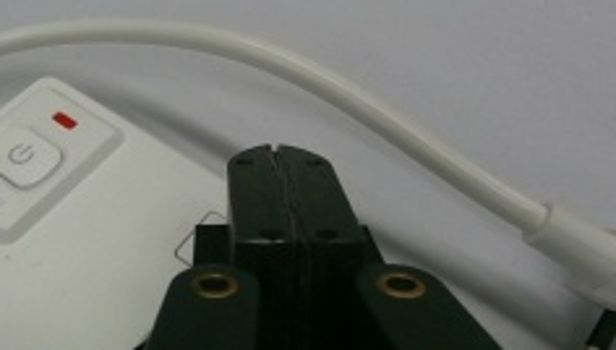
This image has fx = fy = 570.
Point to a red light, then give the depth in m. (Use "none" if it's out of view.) <61, 118>, 0.131 meters
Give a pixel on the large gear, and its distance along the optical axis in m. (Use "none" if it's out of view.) none
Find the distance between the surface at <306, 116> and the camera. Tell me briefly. That's 0.177 meters.
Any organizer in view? nope
